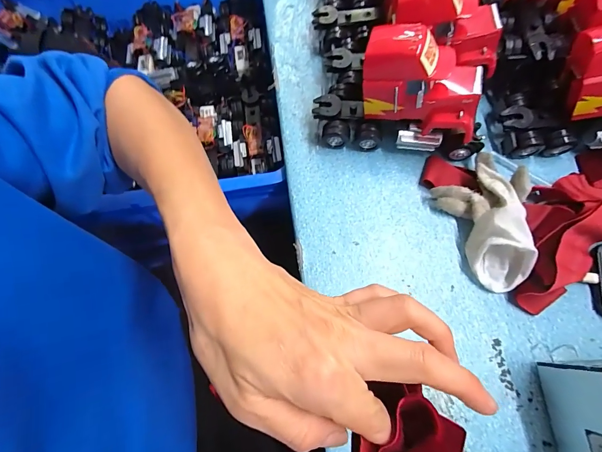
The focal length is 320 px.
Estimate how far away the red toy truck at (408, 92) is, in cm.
34.8
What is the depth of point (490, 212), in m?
0.32
